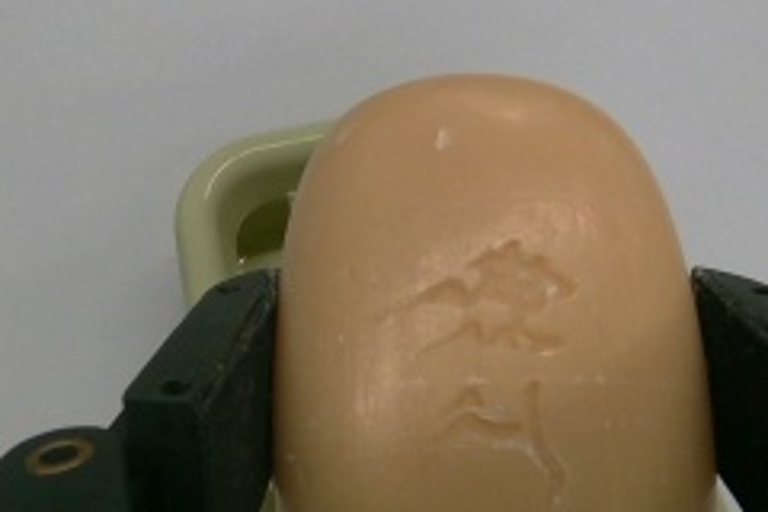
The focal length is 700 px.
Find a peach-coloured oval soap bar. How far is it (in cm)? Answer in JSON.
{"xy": [494, 456], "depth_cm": 7.5}
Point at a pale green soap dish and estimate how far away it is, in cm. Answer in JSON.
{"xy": [241, 187], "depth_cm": 14.7}
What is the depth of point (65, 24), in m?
0.20
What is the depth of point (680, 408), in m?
0.08
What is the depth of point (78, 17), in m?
0.20
